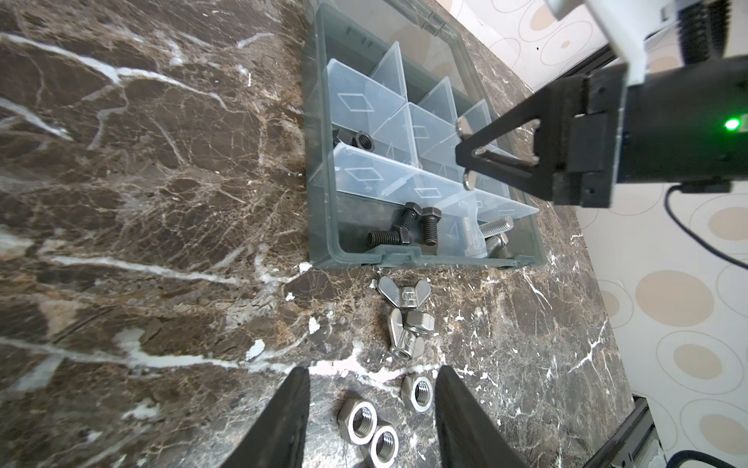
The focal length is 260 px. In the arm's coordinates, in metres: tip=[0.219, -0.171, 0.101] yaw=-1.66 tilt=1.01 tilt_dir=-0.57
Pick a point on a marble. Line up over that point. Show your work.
Marble: at (167, 303)
Going straight down, the gripper lands at: (279, 370)
Error right in the picture ≈ -0.064 m
Error up in the picture ≈ 0.034 m
Picture right, in the arm's axes = (cos(yaw), sin(yaw)) = (cos(-1.66), sin(-1.66)) = (-0.089, -0.996)
Picture up, in the arm's axes = (-sin(yaw), cos(yaw)) = (0.996, -0.089)
Move = error right × picture right + error up × picture up = -0.064 × (-0.089, -0.996) + 0.034 × (0.996, -0.089) = (0.040, 0.061) m
Goal = tip + move = (0.219, -0.171) + (0.040, 0.061) = (0.259, -0.110) m
Length of the move = √(0.040² + 0.061²) = 0.073 m
Already lined up (within 0.02 m)? 0.073 ≥ 0.02, so no
